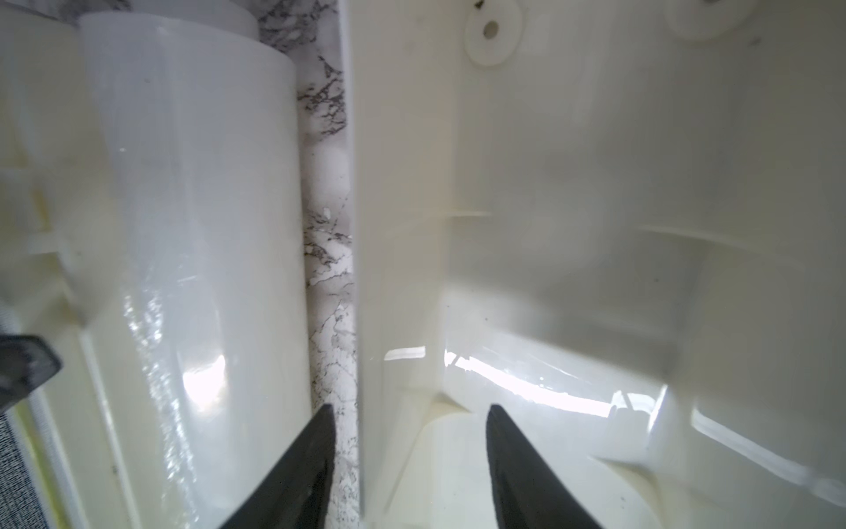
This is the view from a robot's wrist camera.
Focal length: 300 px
> What lateral offset separates the plastic wrap roll at (195, 96) from the gripper's fingertips?
Left 2.8 inches.
> What forward advance puts the fingertips level with the plastic wrap roll at (195, 96)?
~1.8 inches.
> Where is the plastic wrap roll at (195, 96) vertically relative to where my hand is pointing, in the wrist camera image?
Up 3.5 inches.
